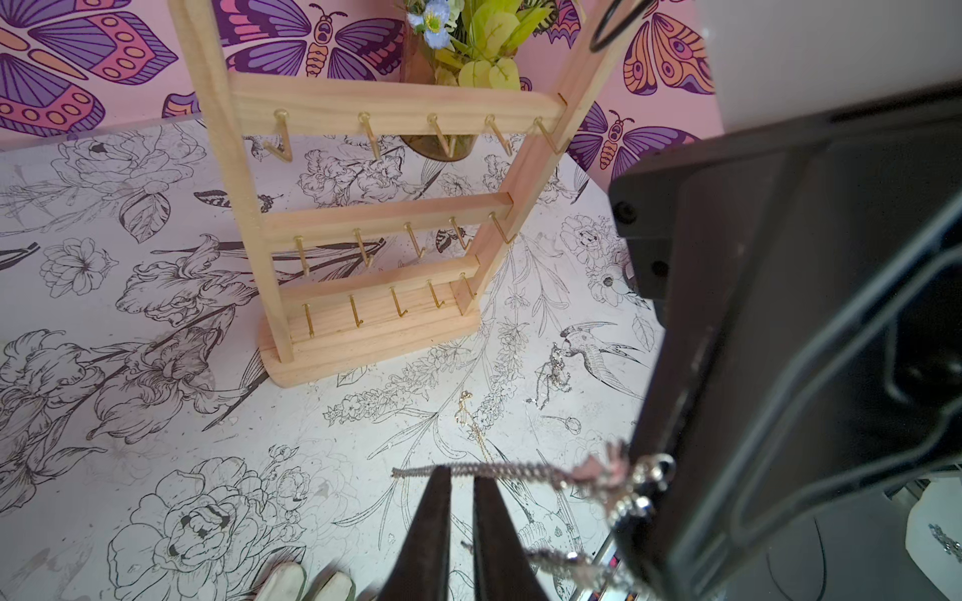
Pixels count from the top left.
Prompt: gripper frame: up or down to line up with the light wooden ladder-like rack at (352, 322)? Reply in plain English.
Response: In gripper coordinates, the vertical direction toward the light wooden ladder-like rack at (352, 322) is down.

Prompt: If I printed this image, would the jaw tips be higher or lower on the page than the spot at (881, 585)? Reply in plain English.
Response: The jaw tips are higher in the image.

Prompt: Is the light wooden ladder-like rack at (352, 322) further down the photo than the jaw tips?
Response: No.

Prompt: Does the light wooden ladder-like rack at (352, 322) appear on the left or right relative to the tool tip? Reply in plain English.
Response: Relative to the end effector, the light wooden ladder-like rack at (352, 322) falls on the left.

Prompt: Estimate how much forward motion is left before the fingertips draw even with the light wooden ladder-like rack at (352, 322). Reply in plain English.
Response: The light wooden ladder-like rack at (352, 322) lies ahead of the gripper tips, along the gripper axis, by 21.3 cm.

